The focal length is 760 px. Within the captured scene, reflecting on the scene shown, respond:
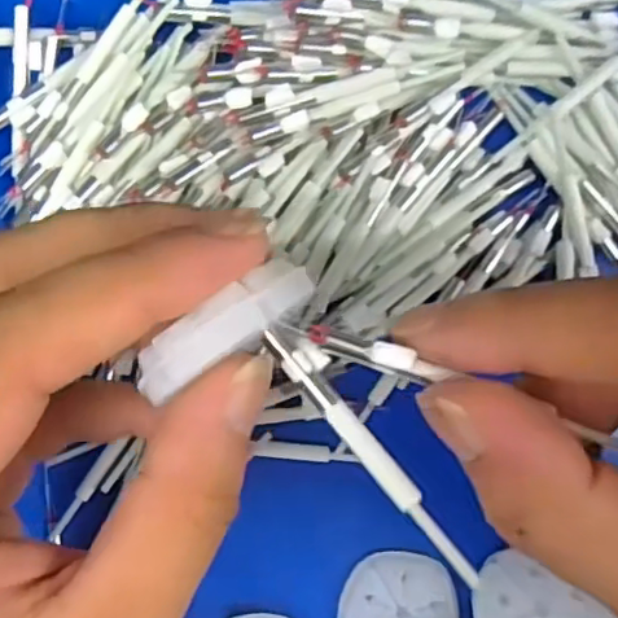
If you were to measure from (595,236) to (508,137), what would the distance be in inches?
1.64

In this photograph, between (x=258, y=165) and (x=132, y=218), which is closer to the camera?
(x=132, y=218)

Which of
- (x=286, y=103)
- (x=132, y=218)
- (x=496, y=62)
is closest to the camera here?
(x=132, y=218)

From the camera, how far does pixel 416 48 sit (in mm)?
244

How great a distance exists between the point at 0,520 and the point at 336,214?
0.429 ft

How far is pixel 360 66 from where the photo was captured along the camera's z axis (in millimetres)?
239

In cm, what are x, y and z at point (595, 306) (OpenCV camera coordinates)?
(4.6, 0.0, 13.9)

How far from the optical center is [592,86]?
0.261 m

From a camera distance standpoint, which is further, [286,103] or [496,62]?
[496,62]

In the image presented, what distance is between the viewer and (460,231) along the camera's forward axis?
0.258 meters

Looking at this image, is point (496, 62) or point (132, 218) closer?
point (132, 218)

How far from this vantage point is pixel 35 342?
11.4cm

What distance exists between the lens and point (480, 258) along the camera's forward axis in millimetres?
259

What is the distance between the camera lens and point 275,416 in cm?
24.5

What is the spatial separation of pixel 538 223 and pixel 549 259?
0.045 feet

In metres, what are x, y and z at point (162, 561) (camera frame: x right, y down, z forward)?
(-0.027, 0.046, 0.134)

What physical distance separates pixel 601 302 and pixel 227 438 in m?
0.067

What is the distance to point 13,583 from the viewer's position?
0.128 metres

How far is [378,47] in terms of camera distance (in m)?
0.235

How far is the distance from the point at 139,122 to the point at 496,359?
0.121m

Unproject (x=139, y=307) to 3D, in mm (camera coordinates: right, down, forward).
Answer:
(-28, 0, 121)

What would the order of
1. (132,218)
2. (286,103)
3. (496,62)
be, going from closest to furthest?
(132,218), (286,103), (496,62)

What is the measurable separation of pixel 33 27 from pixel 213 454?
0.492ft
